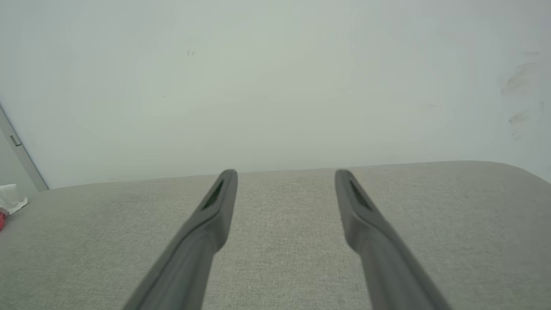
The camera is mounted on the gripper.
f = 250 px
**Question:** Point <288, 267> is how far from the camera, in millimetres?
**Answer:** 261 mm.

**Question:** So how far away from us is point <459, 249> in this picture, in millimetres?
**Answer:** The camera is 253 mm from point <459, 249>.

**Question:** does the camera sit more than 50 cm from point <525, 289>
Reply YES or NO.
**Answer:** NO

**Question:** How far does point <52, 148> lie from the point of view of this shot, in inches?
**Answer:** Depth: 30.9 in.

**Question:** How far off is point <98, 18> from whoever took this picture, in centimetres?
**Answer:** 60.7 cm or so.

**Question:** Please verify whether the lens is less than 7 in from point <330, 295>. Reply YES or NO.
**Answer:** NO

